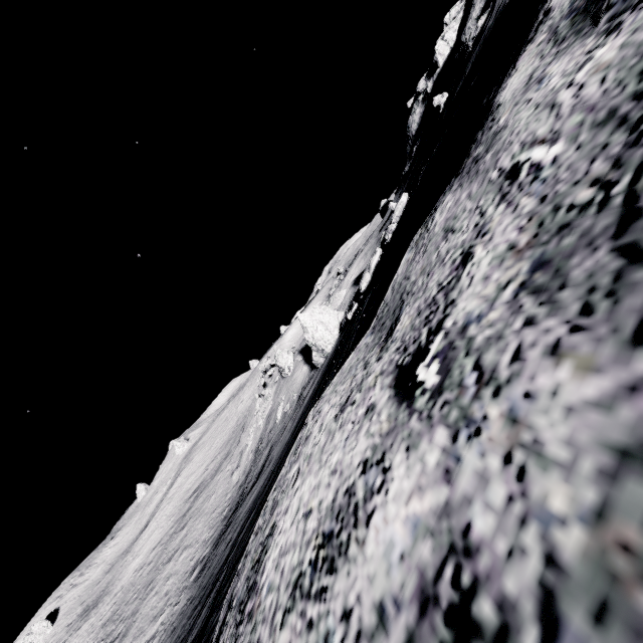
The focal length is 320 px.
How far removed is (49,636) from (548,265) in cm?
6992

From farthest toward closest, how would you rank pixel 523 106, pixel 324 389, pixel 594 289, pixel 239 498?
pixel 239 498
pixel 324 389
pixel 523 106
pixel 594 289

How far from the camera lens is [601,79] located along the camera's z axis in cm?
81

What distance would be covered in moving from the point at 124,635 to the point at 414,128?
167ft

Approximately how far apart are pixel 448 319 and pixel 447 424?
13.6 inches

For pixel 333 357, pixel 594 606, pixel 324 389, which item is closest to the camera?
pixel 594 606

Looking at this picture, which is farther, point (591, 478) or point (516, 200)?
point (516, 200)

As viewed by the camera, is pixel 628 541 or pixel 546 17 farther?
pixel 546 17

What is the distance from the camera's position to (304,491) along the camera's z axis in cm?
120

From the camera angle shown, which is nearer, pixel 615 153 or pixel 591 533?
pixel 591 533

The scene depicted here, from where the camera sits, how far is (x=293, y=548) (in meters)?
1.04

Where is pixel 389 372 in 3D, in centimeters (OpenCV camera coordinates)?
(23, 17, 110)

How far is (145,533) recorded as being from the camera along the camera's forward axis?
42.4 m

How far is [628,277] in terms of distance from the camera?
0.48 m

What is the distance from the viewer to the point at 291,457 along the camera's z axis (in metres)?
1.64

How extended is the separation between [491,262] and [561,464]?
0.58 meters

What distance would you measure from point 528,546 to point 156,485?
7939cm

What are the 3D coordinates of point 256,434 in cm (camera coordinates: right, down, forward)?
(-565, 985, 2802)

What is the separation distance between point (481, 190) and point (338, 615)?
1298mm

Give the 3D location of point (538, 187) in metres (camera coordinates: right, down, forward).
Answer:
(0.58, -0.36, 0.86)

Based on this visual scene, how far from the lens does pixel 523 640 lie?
1.22 ft

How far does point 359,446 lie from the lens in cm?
98

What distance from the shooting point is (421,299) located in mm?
1188
